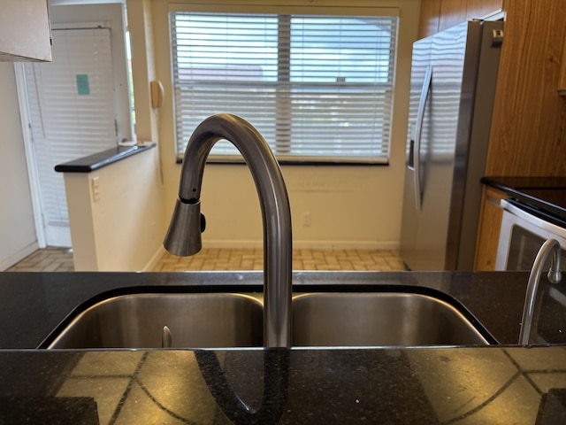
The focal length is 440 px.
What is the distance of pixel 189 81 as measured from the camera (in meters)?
3.76

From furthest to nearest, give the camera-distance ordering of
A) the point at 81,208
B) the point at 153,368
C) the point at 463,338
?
the point at 81,208
the point at 463,338
the point at 153,368

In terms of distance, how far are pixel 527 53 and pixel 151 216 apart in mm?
2791

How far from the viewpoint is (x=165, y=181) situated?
12.9 ft

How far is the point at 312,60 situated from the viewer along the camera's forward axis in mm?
3729

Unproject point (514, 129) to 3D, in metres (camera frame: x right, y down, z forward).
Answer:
(1.30, -0.47, 2.50)

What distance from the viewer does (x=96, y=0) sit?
336cm

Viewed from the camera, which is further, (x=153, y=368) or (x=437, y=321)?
(x=437, y=321)

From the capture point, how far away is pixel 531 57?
2.39 metres

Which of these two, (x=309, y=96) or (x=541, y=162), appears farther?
(x=309, y=96)

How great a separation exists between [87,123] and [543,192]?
325 centimetres

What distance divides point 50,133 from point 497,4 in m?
3.35

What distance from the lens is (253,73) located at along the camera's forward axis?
12.3 ft

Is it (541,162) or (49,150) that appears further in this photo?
(49,150)

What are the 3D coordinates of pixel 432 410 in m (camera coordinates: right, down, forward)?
(0.17, 0.23, 0.51)

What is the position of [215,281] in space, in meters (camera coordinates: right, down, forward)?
(-0.16, 0.16, 1.04)

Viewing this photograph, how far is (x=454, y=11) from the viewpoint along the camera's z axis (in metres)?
2.98

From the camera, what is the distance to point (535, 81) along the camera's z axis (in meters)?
2.42

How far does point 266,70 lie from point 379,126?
42.8 inches

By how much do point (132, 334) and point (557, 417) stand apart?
832 mm

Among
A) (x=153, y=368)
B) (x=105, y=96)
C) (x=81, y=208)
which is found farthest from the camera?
(x=105, y=96)

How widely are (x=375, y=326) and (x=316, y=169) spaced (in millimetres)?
2946

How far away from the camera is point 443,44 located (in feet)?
8.96
